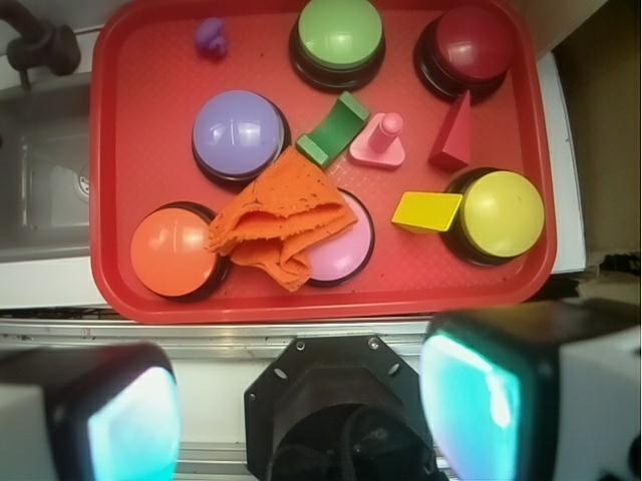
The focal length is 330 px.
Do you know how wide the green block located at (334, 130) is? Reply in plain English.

Something like 1.2 inches.

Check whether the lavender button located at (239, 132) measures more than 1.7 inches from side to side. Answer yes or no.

Yes.

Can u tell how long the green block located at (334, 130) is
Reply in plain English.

2.5 inches, roughly.

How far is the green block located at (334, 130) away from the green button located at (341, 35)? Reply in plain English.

3.1 inches

